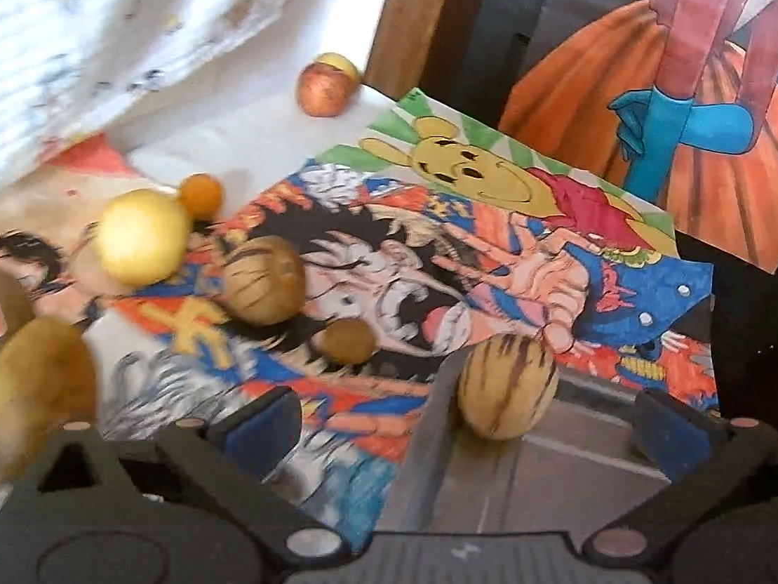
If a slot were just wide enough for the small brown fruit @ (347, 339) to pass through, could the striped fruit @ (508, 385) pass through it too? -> No.
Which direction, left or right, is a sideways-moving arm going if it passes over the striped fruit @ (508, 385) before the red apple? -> Left.
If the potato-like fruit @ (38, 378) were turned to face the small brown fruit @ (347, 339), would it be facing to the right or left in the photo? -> Right.
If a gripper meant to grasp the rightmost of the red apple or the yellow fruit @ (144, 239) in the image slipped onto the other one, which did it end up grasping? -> The yellow fruit.
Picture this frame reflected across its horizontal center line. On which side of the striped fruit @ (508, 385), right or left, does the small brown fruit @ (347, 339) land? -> Left.
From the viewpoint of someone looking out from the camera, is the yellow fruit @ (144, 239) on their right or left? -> Left.
